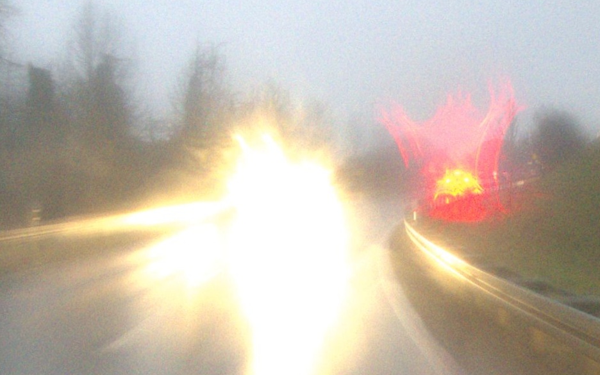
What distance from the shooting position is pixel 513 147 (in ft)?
208

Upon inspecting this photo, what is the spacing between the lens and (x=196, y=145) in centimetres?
5319

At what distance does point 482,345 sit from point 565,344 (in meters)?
0.89

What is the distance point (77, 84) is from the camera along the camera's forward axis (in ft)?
124

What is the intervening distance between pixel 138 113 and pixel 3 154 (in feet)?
96.0

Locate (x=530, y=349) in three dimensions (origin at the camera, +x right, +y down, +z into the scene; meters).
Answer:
(2.48, 1.67, 11.13)

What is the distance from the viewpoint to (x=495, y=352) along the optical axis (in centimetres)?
1085

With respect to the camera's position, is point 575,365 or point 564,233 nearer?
point 575,365

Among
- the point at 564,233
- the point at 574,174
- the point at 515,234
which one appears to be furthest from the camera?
the point at 574,174

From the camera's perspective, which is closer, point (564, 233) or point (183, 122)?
point (564, 233)

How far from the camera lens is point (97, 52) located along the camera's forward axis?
38246 mm

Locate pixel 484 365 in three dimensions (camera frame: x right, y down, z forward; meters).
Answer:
(1.83, 1.67, 10.23)

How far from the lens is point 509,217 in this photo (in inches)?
1524

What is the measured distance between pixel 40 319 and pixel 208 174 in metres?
31.0

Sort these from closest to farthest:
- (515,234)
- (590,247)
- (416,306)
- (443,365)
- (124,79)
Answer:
1. (443,365)
2. (416,306)
3. (590,247)
4. (515,234)
5. (124,79)

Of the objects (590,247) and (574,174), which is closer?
(590,247)

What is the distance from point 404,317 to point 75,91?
87.5ft

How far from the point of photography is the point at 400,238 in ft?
79.3

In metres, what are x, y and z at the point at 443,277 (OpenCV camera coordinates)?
(2.78, 1.67, 19.99)

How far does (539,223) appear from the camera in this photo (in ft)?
97.5

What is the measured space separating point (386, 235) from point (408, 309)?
9.79m

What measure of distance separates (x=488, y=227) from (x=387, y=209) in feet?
53.2

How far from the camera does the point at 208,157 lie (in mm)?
53309
